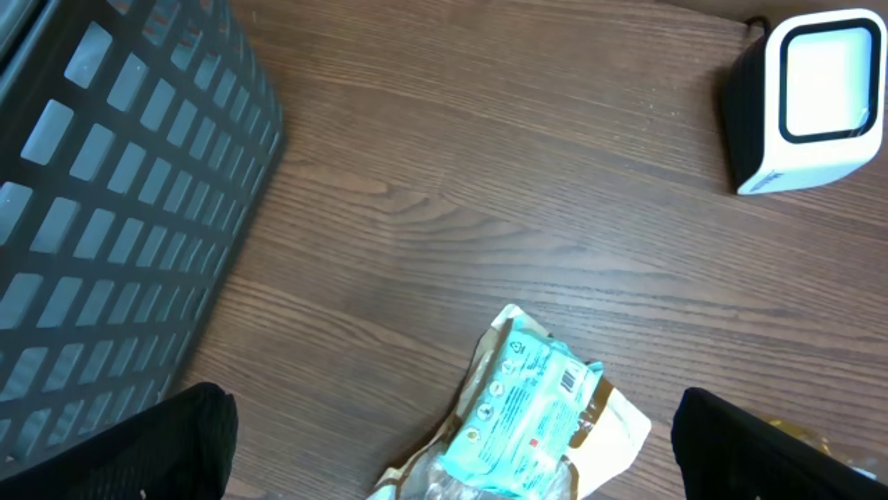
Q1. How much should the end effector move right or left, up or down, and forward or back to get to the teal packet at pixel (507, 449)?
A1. Right: 4.5 cm; down: 20.3 cm; forward: 16.2 cm.

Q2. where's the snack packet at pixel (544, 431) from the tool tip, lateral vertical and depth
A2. Right: 7.3 cm; down: 19.3 cm; forward: 16.9 cm.

